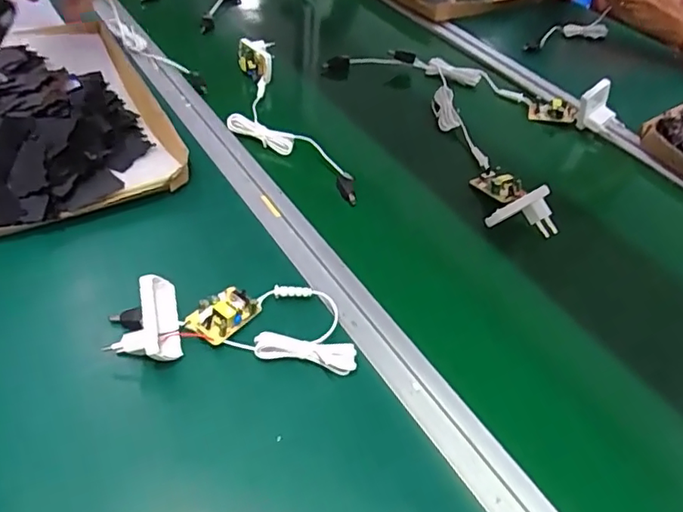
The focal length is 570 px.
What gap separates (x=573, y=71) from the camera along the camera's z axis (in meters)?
0.985

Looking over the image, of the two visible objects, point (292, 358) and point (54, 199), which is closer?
point (292, 358)

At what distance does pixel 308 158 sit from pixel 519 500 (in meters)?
0.397

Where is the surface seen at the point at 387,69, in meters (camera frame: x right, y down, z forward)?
(0.065, -0.264, 0.800)

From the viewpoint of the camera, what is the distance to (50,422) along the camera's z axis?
1.274 feet

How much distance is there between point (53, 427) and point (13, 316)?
0.106 metres

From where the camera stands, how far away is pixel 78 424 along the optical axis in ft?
1.284

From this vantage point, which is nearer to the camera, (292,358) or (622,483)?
(292,358)

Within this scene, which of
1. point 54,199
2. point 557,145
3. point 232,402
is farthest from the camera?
point 557,145

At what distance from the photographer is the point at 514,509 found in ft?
1.191

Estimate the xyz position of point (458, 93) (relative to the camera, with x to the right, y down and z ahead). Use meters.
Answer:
(0.166, -0.230, 0.797)

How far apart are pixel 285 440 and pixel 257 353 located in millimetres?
67

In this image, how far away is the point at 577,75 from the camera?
0.990m

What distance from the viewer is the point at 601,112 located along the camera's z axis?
0.702 meters

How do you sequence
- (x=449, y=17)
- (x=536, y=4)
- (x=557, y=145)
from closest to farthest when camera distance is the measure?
(x=557, y=145) < (x=449, y=17) < (x=536, y=4)

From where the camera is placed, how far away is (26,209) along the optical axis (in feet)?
1.622

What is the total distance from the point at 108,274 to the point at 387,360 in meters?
0.246

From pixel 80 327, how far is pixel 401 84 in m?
0.573

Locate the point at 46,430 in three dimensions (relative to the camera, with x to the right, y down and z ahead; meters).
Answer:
(-0.201, 0.119, 0.385)

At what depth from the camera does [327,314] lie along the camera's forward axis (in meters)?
0.463

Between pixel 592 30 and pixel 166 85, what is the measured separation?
70.2 cm

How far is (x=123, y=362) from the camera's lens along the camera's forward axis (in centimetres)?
41.9

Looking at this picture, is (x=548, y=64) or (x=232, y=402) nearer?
(x=232, y=402)
